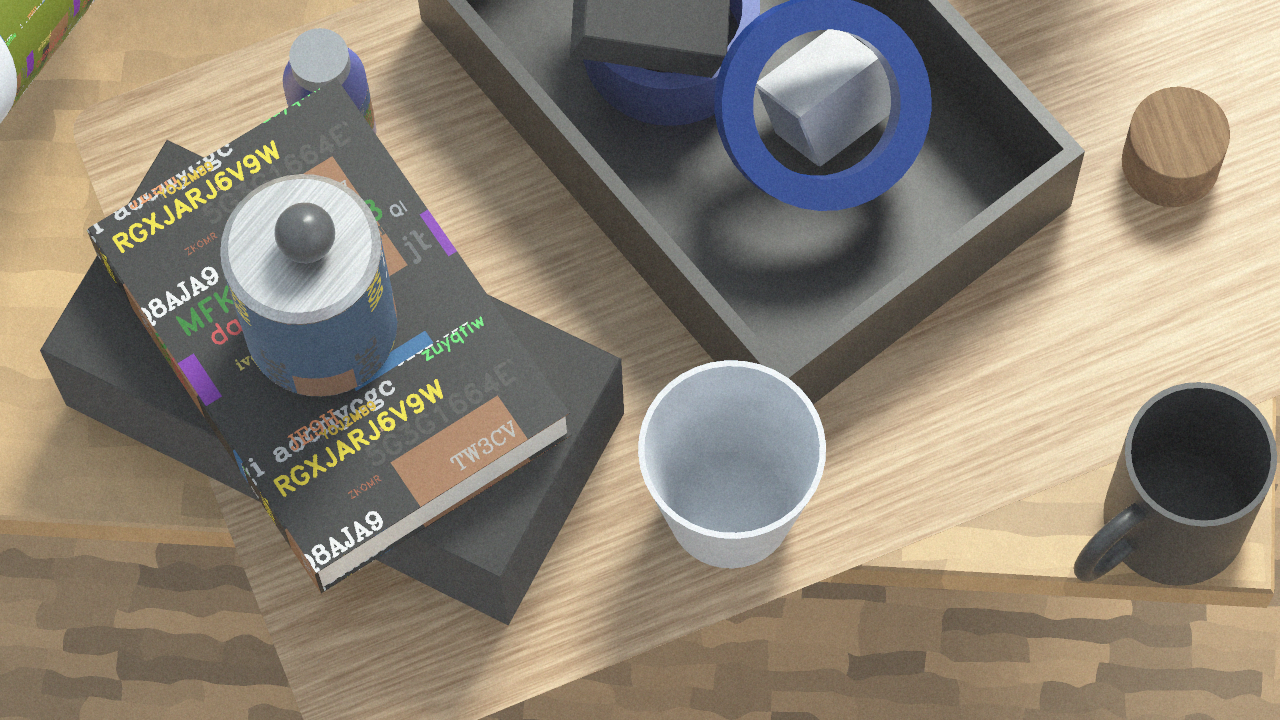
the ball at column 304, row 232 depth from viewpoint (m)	1.71
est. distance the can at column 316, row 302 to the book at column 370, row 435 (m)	0.11
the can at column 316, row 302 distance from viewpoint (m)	1.73
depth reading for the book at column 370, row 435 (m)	1.82
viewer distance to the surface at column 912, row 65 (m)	1.92
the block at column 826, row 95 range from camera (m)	1.95
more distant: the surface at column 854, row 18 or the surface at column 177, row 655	surface at column 177, row 655
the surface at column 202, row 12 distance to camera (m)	2.03
